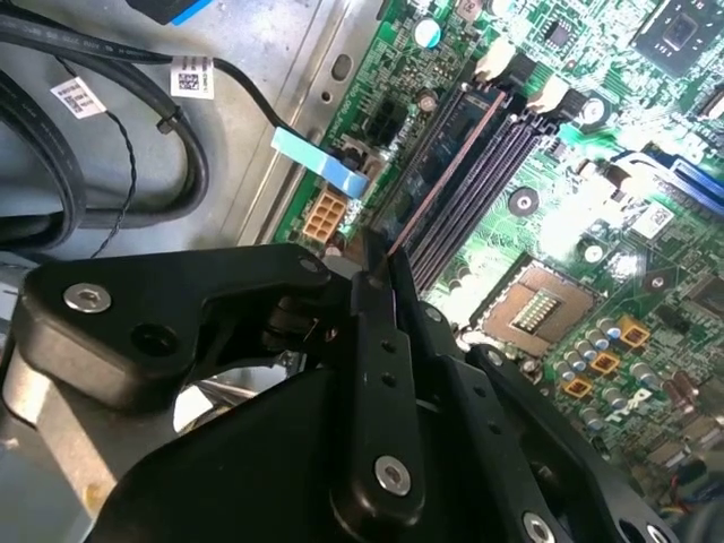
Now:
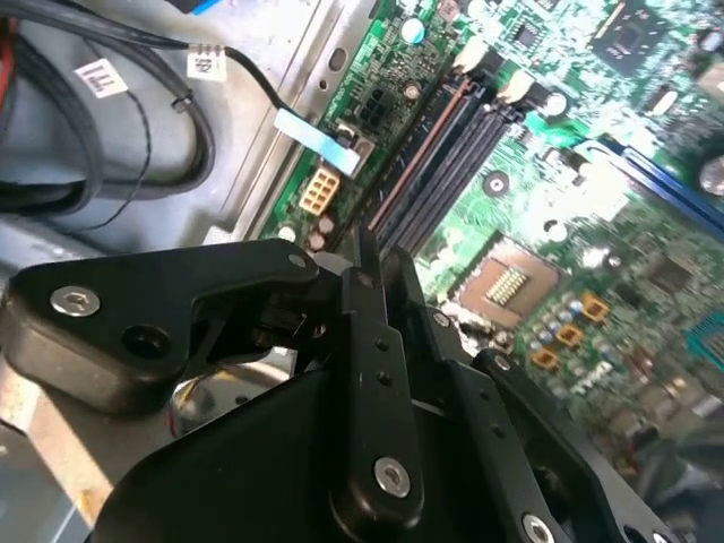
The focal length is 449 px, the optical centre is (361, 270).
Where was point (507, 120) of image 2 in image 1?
[537, 132]
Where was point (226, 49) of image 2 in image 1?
[215, 61]
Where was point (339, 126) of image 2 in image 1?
[346, 143]
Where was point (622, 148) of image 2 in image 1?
[670, 159]
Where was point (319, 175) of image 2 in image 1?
[324, 199]
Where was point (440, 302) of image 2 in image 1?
[461, 329]
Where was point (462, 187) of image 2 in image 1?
[485, 207]
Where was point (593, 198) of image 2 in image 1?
[634, 214]
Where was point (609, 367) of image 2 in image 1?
[647, 393]
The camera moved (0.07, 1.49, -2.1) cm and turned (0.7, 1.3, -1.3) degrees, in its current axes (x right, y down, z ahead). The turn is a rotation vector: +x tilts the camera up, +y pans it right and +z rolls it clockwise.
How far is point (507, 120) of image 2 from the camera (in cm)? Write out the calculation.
Same point in image 1: (537, 132)
Lens distortion: small
Corrected for the turn = (537, 132) rotated by (-0.7, -1.3, 1.3) degrees = (528, 143)
Disparity in y = 143 - 120 = 23 px
Pixels from centre = 143 - 270 = -127 px
Depth = (focal length * move down - pixels from centre * move ahead) / disparity = (449 * 1.49 - (-127) * (-2.1)) / 23 = (669.01 - 266.7) / 23 = 402.31 / 23 = 17.5 cm
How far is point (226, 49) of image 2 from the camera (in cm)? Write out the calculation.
Same point in image 1: (215, 61)
Lens distortion: small
Corrected for the turn = (215, 61) rotated by (-0.7, -1.3, 1.3) degrees = (209, 63)
Disparity in x = 209 - 226 = -17 px
Pixels from centre = 209 - 361 = -152 px
Depth = (focal length * move right - pixels from centre * move ahead) / disparity = (449 * 0.07 - (-152) * (-2.1)) / (-17) = (31.43 - 319.2) / (-17) = -287.77 / (-17) = 16.9 cm
